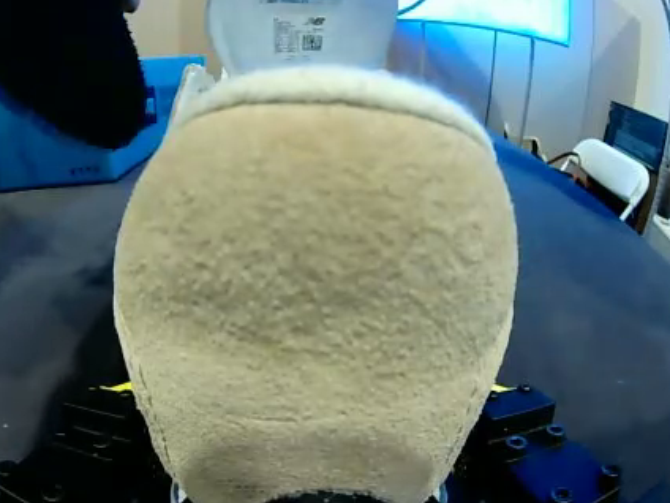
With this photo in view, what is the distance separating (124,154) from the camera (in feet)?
1.092

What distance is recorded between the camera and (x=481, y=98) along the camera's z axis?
187.5 cm

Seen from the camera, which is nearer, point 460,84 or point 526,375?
point 526,375

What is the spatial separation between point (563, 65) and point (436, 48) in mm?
935

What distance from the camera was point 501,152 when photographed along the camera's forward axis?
52.3 cm

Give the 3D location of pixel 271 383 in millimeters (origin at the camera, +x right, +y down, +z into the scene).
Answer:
(-10, 20, 48)

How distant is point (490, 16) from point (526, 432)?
1951 millimetres

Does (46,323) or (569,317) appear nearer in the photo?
(46,323)

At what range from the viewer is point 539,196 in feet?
1.157

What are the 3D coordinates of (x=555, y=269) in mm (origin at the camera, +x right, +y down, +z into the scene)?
(173, 15, 220)

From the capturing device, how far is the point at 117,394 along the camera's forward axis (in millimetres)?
66

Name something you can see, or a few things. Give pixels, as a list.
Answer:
- insole (16, 0)

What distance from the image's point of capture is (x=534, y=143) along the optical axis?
1493 millimetres

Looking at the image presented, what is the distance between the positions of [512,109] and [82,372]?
2.396 metres

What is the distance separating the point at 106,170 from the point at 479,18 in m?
1.870

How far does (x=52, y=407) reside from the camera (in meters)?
0.098

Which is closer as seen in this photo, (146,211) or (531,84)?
(146,211)

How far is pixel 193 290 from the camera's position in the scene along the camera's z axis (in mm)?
46
